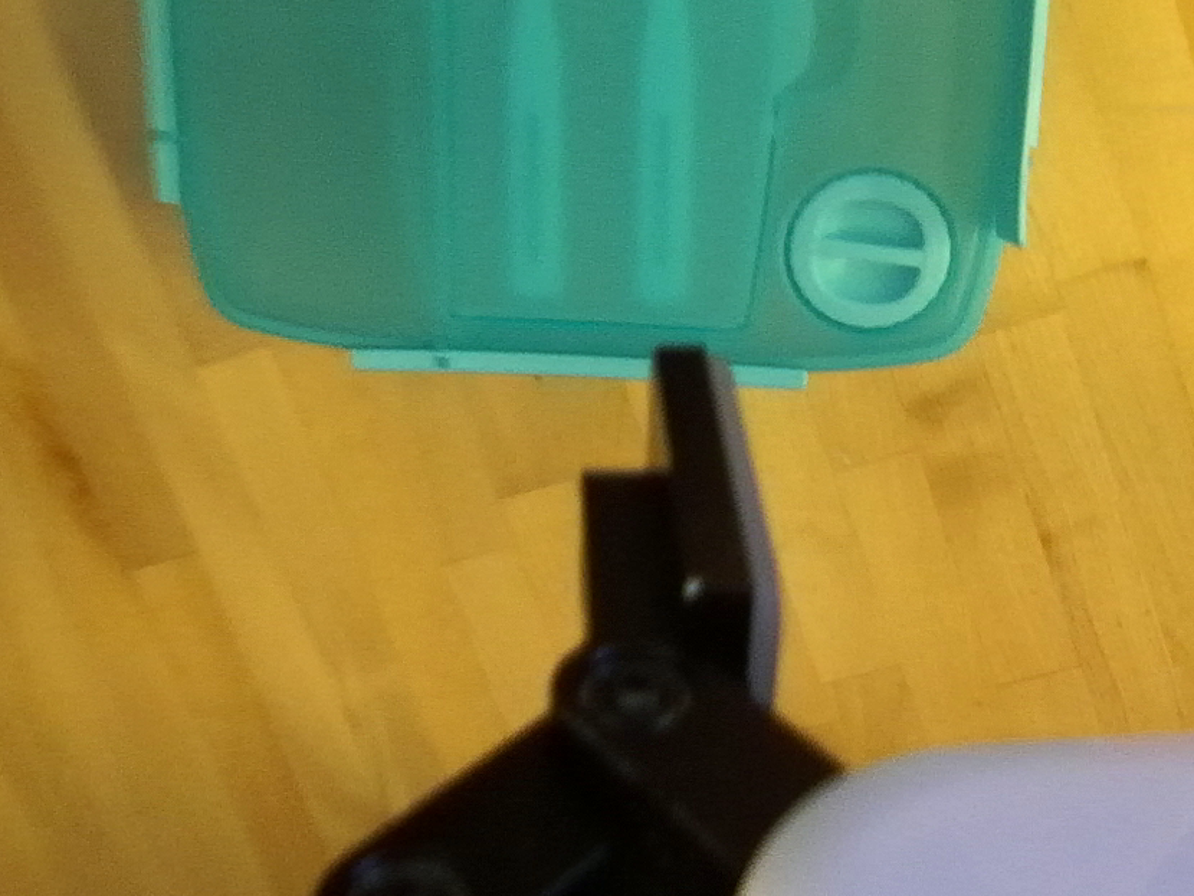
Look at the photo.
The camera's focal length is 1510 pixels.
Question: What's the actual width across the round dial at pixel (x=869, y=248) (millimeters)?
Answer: 42 millimeters

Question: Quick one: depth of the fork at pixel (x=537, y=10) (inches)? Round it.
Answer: 16 inches

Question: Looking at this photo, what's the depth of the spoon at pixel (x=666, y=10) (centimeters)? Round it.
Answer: 39 centimeters

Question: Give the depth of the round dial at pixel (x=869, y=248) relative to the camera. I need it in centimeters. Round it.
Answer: 40 centimeters

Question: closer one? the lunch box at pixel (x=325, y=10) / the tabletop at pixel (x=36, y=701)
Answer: the lunch box

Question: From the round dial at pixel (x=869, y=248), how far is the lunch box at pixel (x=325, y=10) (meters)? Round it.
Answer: 0.16 meters

